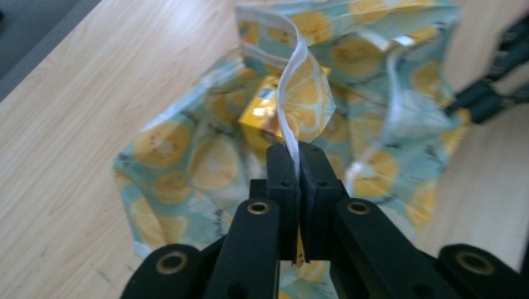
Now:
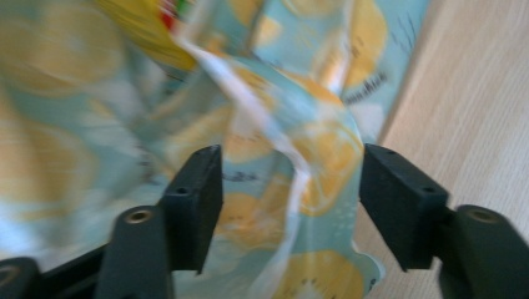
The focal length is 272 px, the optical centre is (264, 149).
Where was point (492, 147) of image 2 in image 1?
[466, 229]
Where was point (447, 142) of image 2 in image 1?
[441, 225]
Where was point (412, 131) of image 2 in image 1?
hidden
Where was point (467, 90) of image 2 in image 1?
[451, 193]
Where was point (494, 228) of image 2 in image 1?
on the gripper
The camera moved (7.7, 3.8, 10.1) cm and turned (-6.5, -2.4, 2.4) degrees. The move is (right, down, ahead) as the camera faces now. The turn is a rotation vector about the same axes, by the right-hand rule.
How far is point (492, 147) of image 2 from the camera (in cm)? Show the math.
Match in image 1: (466, 229)
Lens distortion: small
Corrected for the turn = (466, 229) rotated by (6.5, 2.4, -2.4) degrees = (481, 190)
Shift in y = 190 - 147 = 43 px
Pixels from centre = 190 - 149 = 41 px
Depth = (focal length * move down - pixels from centre * move ahead) / shift = (272 * 3.8 - 41 * 10.1) / 43 = (1033.6 - 414.1) / 43 = 619.5 / 43 = 14.4 cm
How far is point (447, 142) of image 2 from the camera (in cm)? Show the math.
Match in image 1: (441, 225)
Lens distortion: small
Corrected for the turn = (441, 225) rotated by (6.5, 2.4, -2.4) degrees = (456, 187)
Shift in y = 187 - 142 = 45 px
Pixels from centre = 187 - 149 = 38 px
Depth = (focal length * move down - pixels from centre * move ahead) / shift = (272 * 3.8 - 38 * 10.1) / 45 = (1033.6 - 383.8) / 45 = 649.8 / 45 = 14.4 cm
